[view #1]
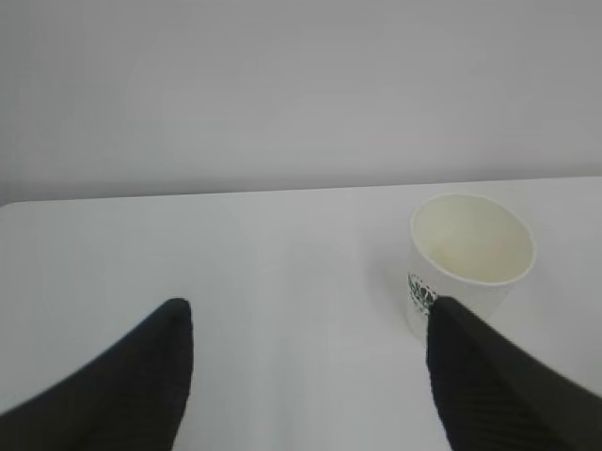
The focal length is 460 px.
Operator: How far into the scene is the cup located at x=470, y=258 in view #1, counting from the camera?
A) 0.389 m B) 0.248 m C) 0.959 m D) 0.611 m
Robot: A)
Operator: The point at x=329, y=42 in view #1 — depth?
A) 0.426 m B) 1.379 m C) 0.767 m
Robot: A)
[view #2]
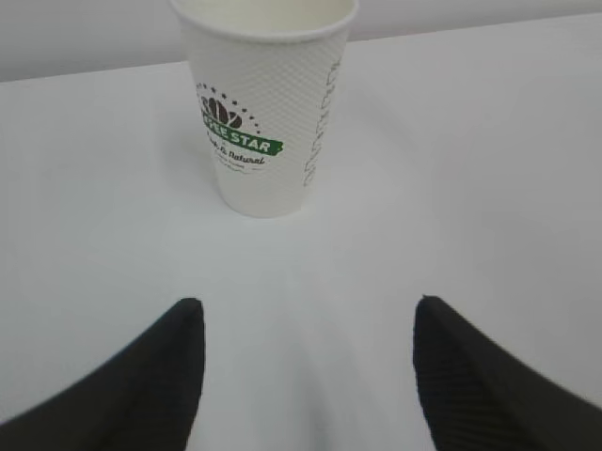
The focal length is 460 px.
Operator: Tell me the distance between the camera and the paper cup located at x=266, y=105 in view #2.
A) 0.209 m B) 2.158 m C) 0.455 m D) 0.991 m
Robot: A)
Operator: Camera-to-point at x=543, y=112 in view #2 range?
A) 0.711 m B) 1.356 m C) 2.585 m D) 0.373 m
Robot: D)
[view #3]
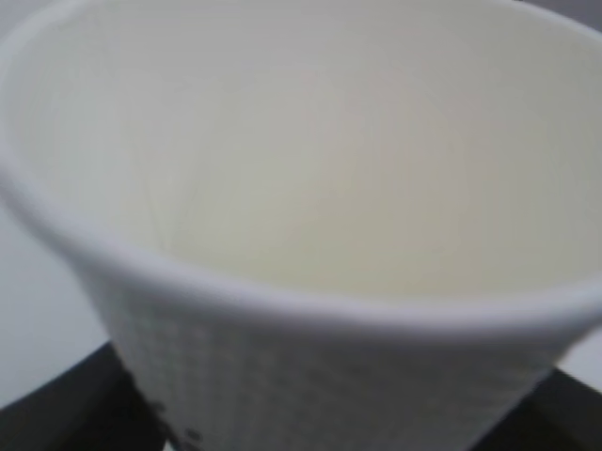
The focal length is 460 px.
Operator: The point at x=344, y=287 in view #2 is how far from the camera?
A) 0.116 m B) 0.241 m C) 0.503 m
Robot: B)
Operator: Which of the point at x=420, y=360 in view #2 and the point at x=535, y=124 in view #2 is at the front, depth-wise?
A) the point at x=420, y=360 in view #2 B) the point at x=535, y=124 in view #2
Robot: A)
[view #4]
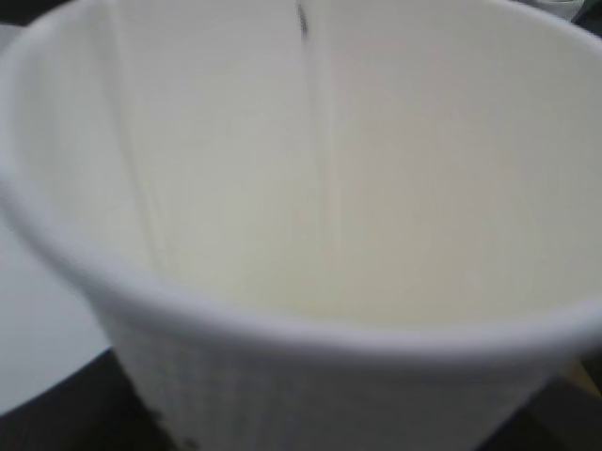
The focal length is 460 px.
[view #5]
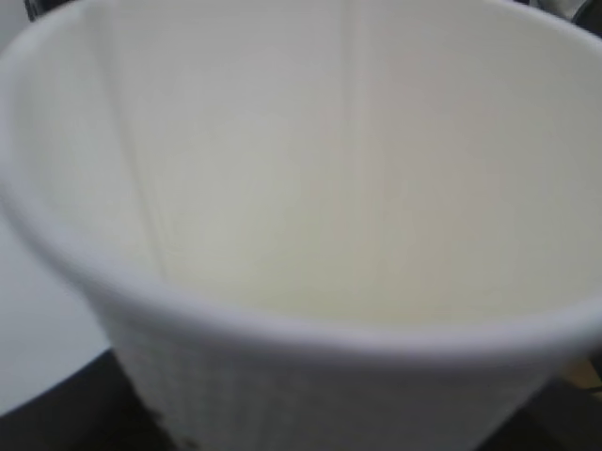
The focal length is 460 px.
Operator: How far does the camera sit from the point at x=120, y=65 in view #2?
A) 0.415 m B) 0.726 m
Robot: A)
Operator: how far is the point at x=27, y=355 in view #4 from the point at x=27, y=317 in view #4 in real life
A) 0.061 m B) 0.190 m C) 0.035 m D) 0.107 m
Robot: C)
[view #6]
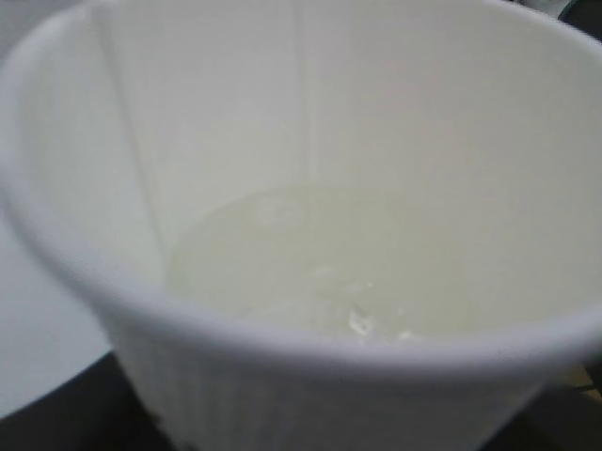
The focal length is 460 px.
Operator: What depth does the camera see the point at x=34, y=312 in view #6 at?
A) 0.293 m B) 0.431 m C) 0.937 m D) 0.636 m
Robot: A)
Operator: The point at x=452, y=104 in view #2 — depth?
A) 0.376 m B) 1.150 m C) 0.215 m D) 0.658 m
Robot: A)
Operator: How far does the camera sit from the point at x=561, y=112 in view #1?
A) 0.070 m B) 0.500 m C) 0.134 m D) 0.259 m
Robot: B)
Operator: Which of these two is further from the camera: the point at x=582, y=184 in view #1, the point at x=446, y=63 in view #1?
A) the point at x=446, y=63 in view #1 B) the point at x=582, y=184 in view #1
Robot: B)
